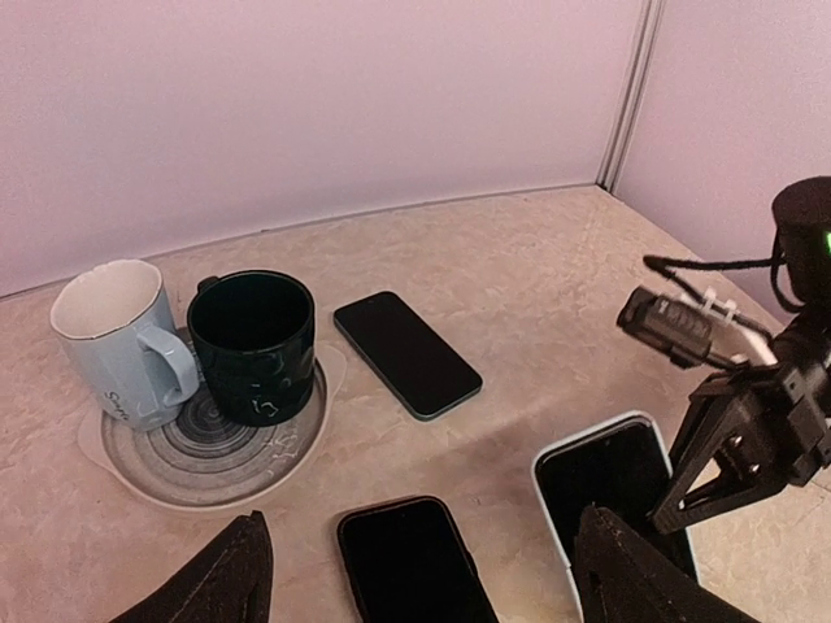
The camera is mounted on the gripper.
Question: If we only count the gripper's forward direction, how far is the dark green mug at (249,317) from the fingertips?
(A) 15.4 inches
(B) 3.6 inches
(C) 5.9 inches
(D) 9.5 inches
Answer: D

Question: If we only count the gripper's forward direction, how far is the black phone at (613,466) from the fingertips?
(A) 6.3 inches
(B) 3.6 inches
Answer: B

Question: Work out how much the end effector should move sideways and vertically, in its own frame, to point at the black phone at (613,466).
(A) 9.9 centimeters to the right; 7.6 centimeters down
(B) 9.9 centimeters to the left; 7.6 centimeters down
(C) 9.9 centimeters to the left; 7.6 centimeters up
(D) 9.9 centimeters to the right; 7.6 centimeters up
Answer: A

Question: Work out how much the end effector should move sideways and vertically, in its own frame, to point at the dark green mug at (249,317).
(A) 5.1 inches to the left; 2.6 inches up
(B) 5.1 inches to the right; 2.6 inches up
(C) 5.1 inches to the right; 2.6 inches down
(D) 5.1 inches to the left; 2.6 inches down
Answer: D

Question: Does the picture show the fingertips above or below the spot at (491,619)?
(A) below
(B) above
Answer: B

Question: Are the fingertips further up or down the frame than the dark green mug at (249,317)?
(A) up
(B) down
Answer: B

